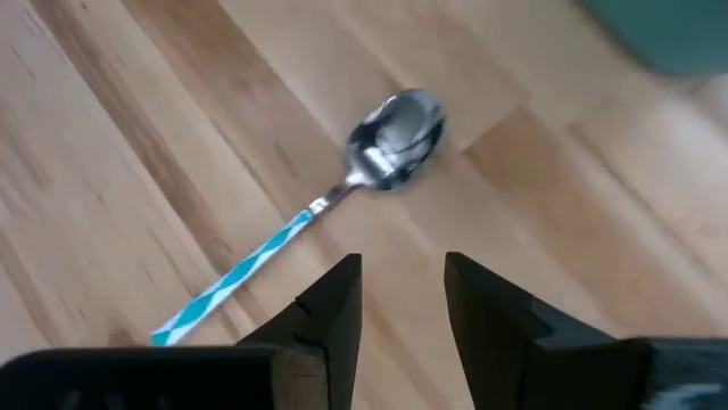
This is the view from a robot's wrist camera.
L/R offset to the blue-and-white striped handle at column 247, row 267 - Left: 0.071 metres
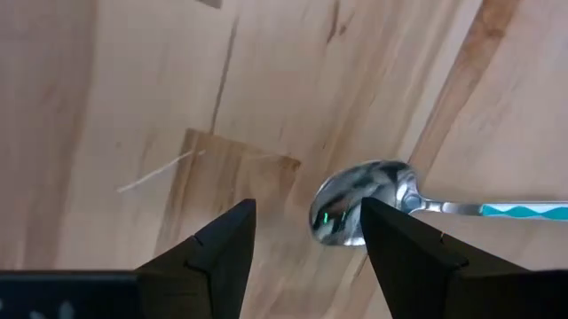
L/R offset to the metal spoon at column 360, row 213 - Right: 0.019 metres
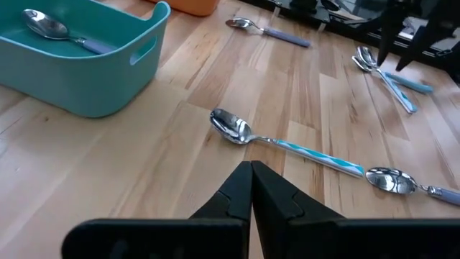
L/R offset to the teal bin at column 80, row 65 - Left: 0.122 metres
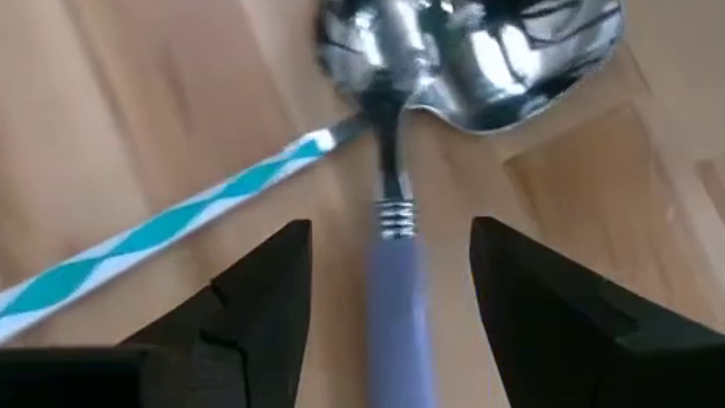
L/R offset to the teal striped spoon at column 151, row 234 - Left: 0.058 metres
